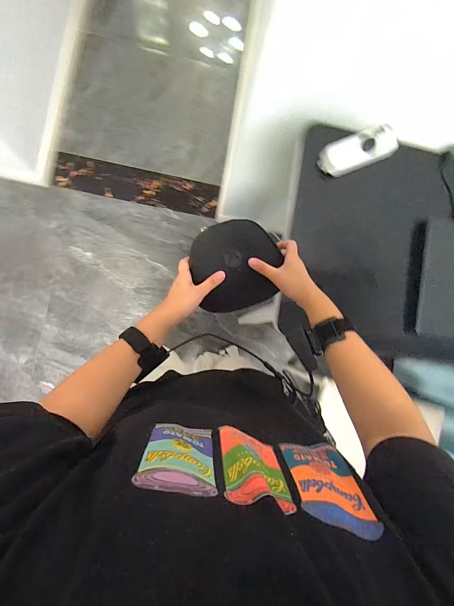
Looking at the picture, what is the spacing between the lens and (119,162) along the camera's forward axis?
1.42 meters

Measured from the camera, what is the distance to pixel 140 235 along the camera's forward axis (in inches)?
54.33

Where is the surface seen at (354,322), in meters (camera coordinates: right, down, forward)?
(0.633, 0.098, 1.437)

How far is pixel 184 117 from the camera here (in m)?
1.43

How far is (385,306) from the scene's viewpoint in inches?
50.26

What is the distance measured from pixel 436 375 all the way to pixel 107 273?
147.8 centimetres

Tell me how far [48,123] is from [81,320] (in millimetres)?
911

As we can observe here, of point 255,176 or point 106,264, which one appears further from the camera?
point 106,264

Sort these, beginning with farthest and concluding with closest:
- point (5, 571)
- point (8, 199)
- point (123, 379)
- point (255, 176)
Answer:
point (8, 199) → point (255, 176) → point (123, 379) → point (5, 571)

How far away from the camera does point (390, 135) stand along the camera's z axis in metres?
0.65

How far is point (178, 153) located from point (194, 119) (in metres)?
0.19

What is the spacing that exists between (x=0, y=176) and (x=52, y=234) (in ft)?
1.04

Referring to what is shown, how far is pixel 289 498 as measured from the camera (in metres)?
0.22

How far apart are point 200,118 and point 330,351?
1.44m

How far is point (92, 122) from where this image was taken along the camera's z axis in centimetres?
140.1

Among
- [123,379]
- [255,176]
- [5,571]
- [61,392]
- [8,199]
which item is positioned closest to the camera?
[5,571]

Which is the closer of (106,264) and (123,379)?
(123,379)

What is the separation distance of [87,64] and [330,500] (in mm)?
1888

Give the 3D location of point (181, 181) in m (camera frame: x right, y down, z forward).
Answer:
(-0.219, -0.589, 1.400)

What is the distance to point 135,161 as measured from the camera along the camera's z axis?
1.43 m

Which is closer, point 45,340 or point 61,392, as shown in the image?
point 61,392

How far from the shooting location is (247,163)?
1.18 meters

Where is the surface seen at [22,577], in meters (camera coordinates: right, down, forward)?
(-0.142, 0.190, 0.200)
